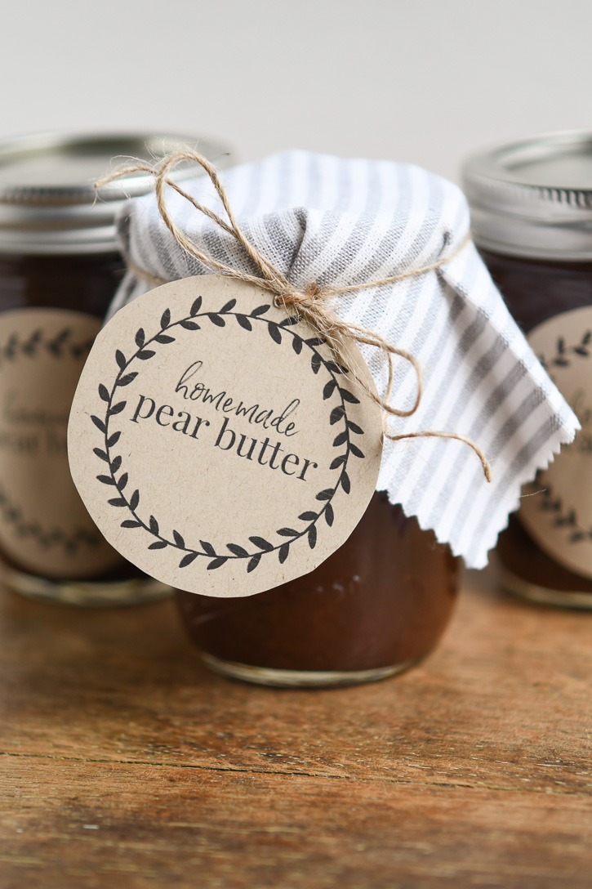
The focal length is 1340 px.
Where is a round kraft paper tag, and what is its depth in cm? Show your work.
Position in the image: (223, 438)
Edge pixels: (113, 319), (327, 556)
Size in pixels = sqrt((327 - 113)^2 + (556 - 319)^2) = 319 px
Real size ≈ 7.6 cm
Depth = focal length * real size / size in pixels = 1340 * 7.6 / 319 = 31.9 cm
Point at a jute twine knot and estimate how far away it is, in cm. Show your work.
Position in the image: (287, 292)
Edge pixels: (132, 164), (490, 468)
Size in pixels = sqrt((490 - 132)^2 + (468 - 164)^2) = 470 px
Real size ≈ 11.0 cm
Depth = focal length * real size / size in pixels = 1340 * 11.0 / 470 = 31.4 cm
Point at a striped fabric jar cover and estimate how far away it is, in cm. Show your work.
Position in the image: (408, 314)
Edge pixels: (238, 169), (536, 471)
Size in pixels = sqrt((536 - 238)^2 + (471 - 169)^2) = 424 px
Real size ≈ 10.6 cm
Depth = focal length * real size / size in pixels = 1340 * 10.6 / 424 = 33.5 cm
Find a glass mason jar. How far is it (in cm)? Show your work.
Position in the image: (336, 609)
Edge pixels: (202, 658), (456, 569)
Size in pixels = sqrt((456 - 202)^2 + (658 - 569)^2) = 269 px
Real size ≈ 7.0 cm
Depth = focal length * real size / size in pixels = 1340 * 7.0 / 269 = 34.9 cm
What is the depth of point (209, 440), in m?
0.320
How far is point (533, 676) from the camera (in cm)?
37.3
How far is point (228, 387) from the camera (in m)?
0.318
